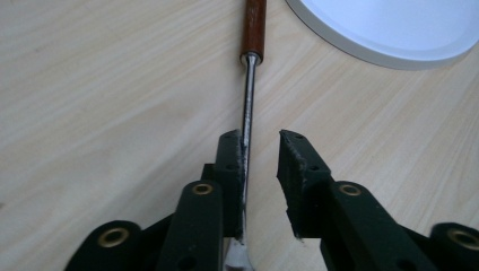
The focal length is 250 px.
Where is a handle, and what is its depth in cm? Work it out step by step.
Position in the image: (254, 14)
Opposite edges: (243, 29), (264, 31)
Span in pixels = √((264 - 243)² + (31 - 29)²) = 21 px
True span ≈ 1.6 cm
Depth = focal length × true span / span in pixels = 250 × 1.6 / 21 = 19.0 cm
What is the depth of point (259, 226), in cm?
14.7
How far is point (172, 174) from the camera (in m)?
0.151
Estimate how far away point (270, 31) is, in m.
0.205
